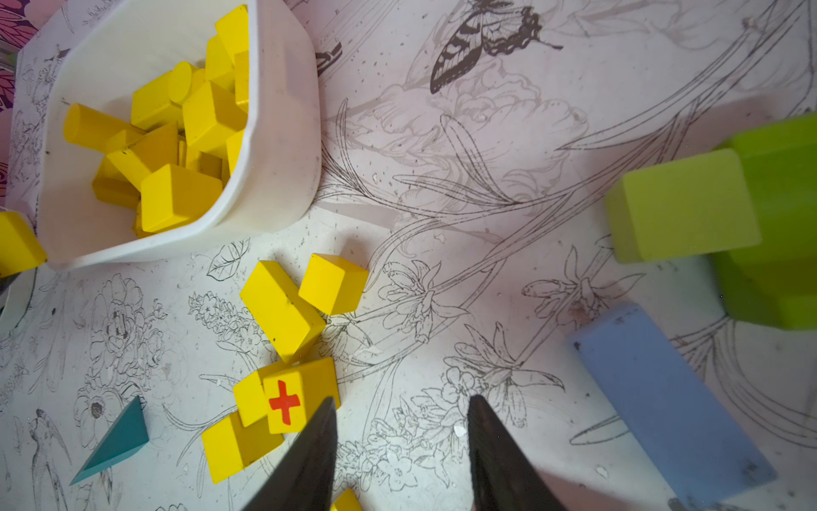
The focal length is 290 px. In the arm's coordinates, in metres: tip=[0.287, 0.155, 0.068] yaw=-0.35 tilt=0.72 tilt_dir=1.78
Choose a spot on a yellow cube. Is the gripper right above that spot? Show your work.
Yellow cube: at (333, 284)
Going straight down, the gripper lands at: (452, 369)
Error right in the picture ≈ -0.056 m
Error up in the picture ≈ 0.040 m
Picture right, in the arm's axes = (cos(yaw), sin(yaw)) = (cos(-0.35), sin(-0.35)) = (0.939, -0.343)
Picture up, in the arm's axes = (-sin(yaw), cos(yaw)) = (0.343, 0.939)
Move = error right × picture right + error up × picture up = -0.056 × (0.939, -0.343) + 0.040 × (0.343, 0.939) = (-0.039, 0.057) m
New position = tip + move = (0.287, 0.155) + (-0.039, 0.057) = (0.248, 0.212) m
Length of the move = √((-0.039)² + 0.057²) = 0.069 m
Lined up (within 0.02 m)? 0.069 ≥ 0.02, so no
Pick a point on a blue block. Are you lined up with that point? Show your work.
Blue block: at (710, 463)
Going straight down, the gripper lands at: (452, 369)
Error right in the picture ≈ 0.093 m
Error up in the picture ≈ -0.016 m
Picture right, in the arm's axes = (cos(yaw), sin(yaw)) = (cos(-0.35), sin(-0.35)) = (0.939, -0.343)
Picture up, in the arm's axes = (-sin(yaw), cos(yaw)) = (0.343, 0.939)
Move = error right × picture right + error up × picture up = 0.093 × (0.939, -0.343) + (-0.016) × (0.343, 0.939) = (0.082, -0.047) m
New position = tip + move = (0.287, 0.155) + (0.082, -0.047) = (0.369, 0.108) m
Length of the move = √(0.082² + (-0.047)²) = 0.095 m
Lined up (within 0.02 m)? 0.095 ≥ 0.02, so no
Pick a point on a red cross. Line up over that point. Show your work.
Red cross: at (285, 401)
Going straight down, the gripper lands at: (452, 369)
Error right in the picture ≈ -0.085 m
Error up in the picture ≈ -0.019 m
Picture right, in the arm's axes = (cos(yaw), sin(yaw)) = (cos(-0.35), sin(-0.35)) = (0.939, -0.343)
Picture up, in the arm's axes = (-sin(yaw), cos(yaw)) = (0.343, 0.939)
Move = error right × picture right + error up × picture up = -0.085 × (0.939, -0.343) + (-0.019) × (0.343, 0.939) = (-0.086, 0.011) m
New position = tip + move = (0.287, 0.155) + (-0.086, 0.011) = (0.201, 0.166) m
Length of the move = √((-0.086)² + 0.011²) = 0.087 m
Lined up already (within 0.02 m)? 0.087 ≥ 0.02, so no
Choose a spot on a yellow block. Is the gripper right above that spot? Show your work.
Yellow block: at (290, 322)
Going straight down, the gripper lands at: (452, 369)
Error right in the picture ≈ -0.096 m
Error up in the picture ≈ 0.019 m
Picture right, in the arm's axes = (cos(yaw), sin(yaw)) = (cos(-0.35), sin(-0.35)) = (0.939, -0.343)
Picture up, in the arm's axes = (-sin(yaw), cos(yaw)) = (0.343, 0.939)
Move = error right × picture right + error up × picture up = -0.096 × (0.939, -0.343) + 0.019 × (0.343, 0.939) = (-0.084, 0.051) m
New position = tip + move = (0.287, 0.155) + (-0.084, 0.051) = (0.203, 0.206) m
Length of the move = √((-0.084)² + 0.051²) = 0.098 m
Lined up (within 0.02 m)? 0.098 ≥ 0.02, so no
